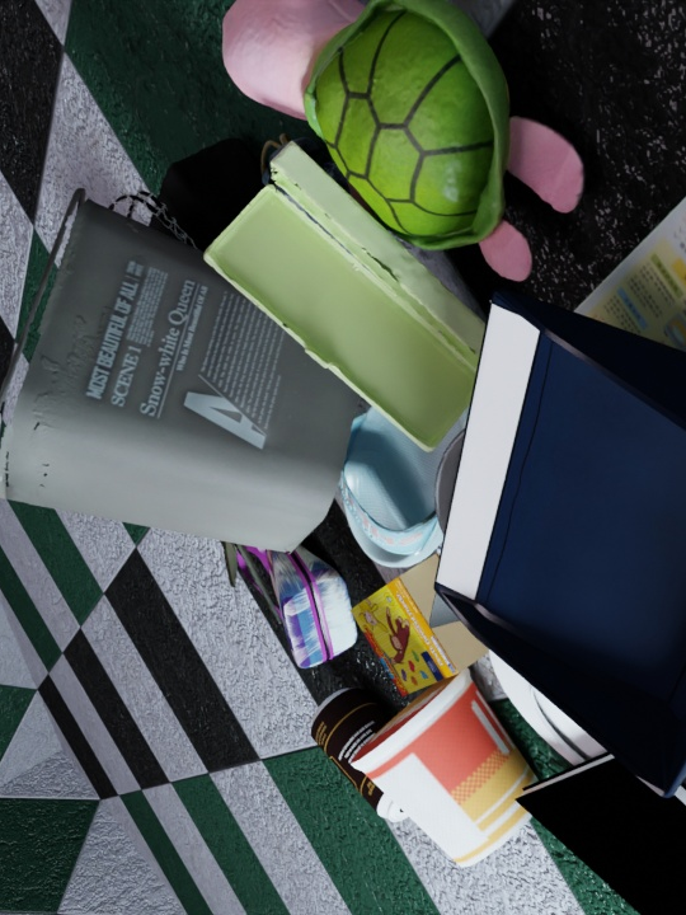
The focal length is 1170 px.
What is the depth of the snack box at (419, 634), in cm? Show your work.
Edge pixels: (398, 573), (451, 677)
Physical size ≈ 9.8 cm
Apparent size = √((451 - 398)² + (677 - 573)²) = 117 px
Depth = focal length × physical size / apparent size = 1170 × 9.8 / 117 = 98.0 cm
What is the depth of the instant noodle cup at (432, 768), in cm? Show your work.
Edge pixels: (401, 710), (505, 841)
Physical size ≈ 13.8 cm
Apparent size = √((505 - 401)² + (841 - 710)²) = 167 px
Depth = focal length × physical size / apparent size = 1170 × 13.8 / 167 = 96.7 cm
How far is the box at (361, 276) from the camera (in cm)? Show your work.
Edge pixels: (249, 201), (471, 399)
Physical size ≈ 17.6 cm
Apparent size = √((471 - 249)² + (399 - 201)²) = 297 px
Depth = focal length × physical size / apparent size = 1170 × 17.6 / 297 = 69.3 cm
